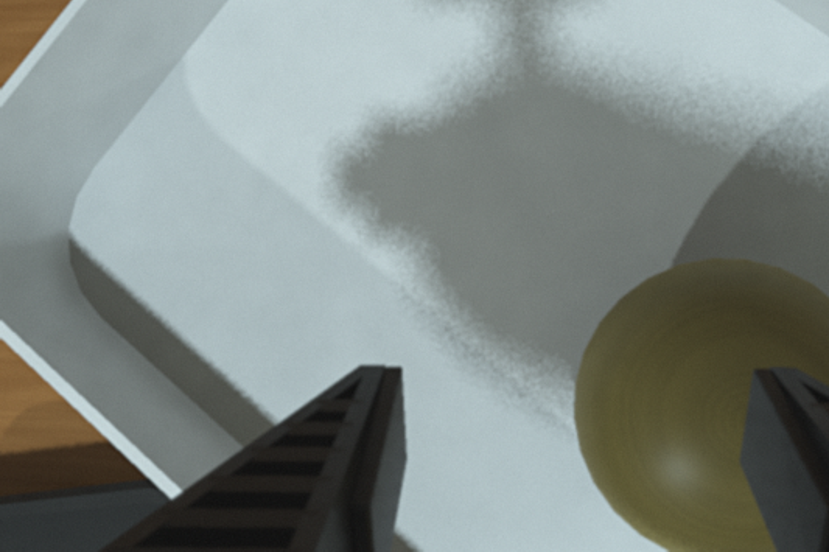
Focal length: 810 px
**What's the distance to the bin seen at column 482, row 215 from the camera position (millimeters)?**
Around 252 mm

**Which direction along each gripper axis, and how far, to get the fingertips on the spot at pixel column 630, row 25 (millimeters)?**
28 mm right, 32 mm up and 164 mm forward

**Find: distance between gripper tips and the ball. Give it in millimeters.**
Around 61 mm

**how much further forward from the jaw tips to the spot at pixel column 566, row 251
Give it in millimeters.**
Around 131 mm

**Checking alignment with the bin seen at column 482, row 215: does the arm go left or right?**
Left

